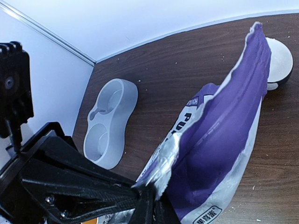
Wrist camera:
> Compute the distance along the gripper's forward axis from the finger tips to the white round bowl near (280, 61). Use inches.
7.9 in
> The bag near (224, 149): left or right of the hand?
Right
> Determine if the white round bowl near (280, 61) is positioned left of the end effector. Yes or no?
No
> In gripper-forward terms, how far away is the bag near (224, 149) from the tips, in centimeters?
1.3 cm
